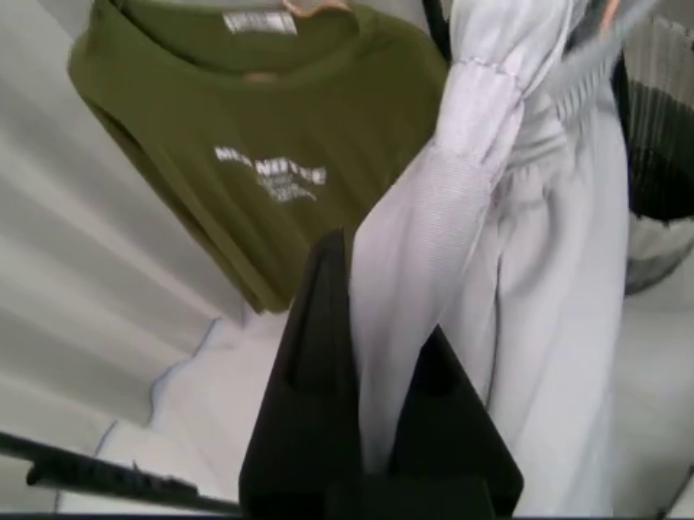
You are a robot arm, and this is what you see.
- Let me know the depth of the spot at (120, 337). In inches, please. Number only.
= 49.6
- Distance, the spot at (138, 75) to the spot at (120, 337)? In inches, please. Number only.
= 40.1
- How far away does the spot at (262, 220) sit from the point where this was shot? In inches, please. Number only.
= 23.9
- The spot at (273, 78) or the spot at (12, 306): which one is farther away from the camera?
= spot at (12, 306)
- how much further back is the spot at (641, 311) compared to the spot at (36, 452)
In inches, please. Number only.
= 24.1
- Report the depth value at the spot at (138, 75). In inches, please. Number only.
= 16.8
